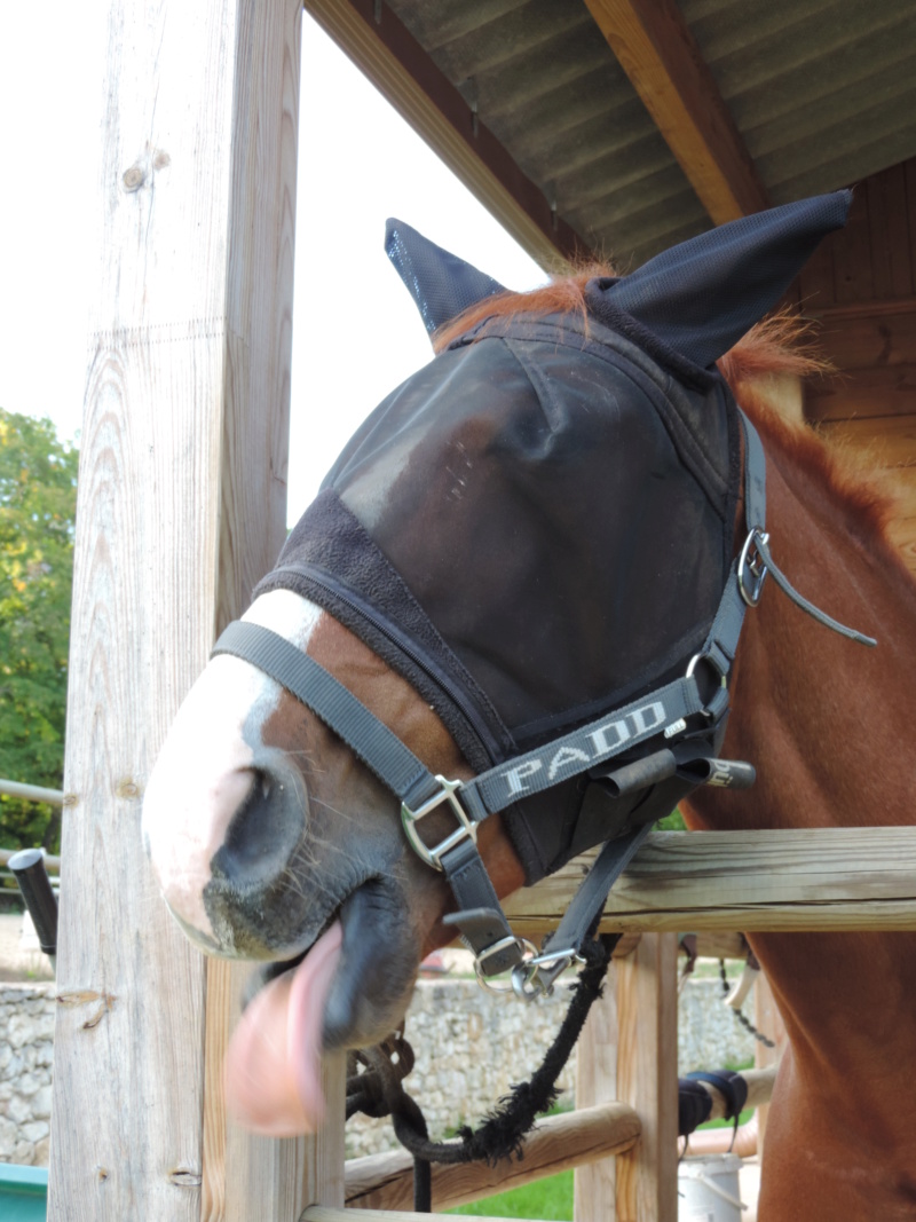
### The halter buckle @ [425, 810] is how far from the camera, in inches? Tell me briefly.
About 35 inches from the camera.

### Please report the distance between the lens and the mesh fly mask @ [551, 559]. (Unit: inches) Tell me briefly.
About 38 inches.

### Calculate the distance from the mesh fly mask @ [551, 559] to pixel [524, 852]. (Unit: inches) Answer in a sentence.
It comes to 6 inches.

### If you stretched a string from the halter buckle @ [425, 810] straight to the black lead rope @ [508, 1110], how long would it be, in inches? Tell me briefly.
Around 14 inches.

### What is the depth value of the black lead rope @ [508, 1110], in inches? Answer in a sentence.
I'd estimate 46 inches.

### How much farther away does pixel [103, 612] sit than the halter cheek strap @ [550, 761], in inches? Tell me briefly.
6 inches behind.

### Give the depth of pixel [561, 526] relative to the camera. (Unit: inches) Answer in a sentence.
I'd estimate 38 inches.

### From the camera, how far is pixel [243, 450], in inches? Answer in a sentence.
Its depth is about 43 inches.

